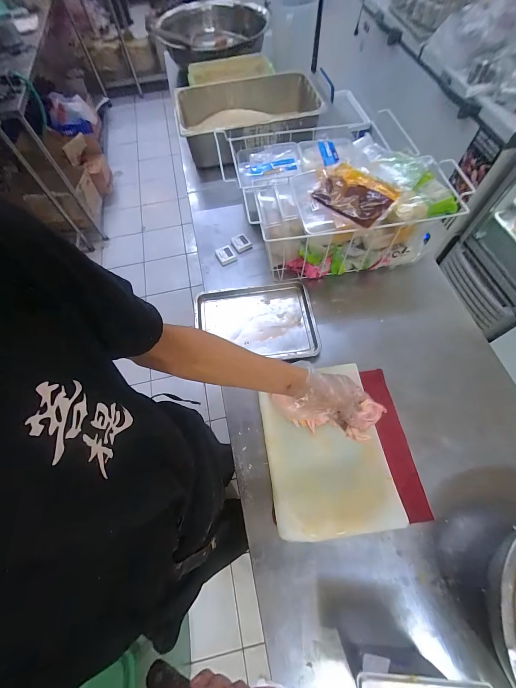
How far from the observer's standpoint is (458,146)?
4.170ft

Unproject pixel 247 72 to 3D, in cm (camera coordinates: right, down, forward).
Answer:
(-4.3, -112.7, 117.3)

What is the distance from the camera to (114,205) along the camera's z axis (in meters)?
2.265

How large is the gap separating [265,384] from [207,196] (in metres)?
0.864

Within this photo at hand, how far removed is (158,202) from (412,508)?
243.1cm

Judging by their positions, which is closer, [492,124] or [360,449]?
[360,449]

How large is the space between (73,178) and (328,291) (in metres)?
2.129

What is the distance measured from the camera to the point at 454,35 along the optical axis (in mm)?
1133

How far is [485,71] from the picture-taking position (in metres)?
1.081

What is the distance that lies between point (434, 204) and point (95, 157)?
7.798 ft

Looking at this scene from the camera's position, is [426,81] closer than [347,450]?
No

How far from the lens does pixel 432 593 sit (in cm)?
51.4

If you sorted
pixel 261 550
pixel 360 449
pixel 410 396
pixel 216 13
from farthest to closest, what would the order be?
pixel 216 13, pixel 410 396, pixel 360 449, pixel 261 550

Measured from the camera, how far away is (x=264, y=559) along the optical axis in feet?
1.780

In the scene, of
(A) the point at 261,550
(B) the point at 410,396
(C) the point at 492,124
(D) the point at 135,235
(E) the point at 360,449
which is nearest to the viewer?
(A) the point at 261,550

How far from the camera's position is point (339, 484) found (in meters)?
0.587

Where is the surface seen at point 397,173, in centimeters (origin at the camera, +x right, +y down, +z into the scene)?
(33.6, -40.8, 67.7)

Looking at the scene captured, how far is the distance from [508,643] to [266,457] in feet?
1.431

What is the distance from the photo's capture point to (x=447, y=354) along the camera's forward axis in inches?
27.54

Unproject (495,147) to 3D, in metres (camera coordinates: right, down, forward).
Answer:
(0.944, -0.780, 1.122)

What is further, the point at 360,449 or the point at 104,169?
the point at 104,169

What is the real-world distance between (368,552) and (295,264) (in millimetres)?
702

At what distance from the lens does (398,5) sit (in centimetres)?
135.4
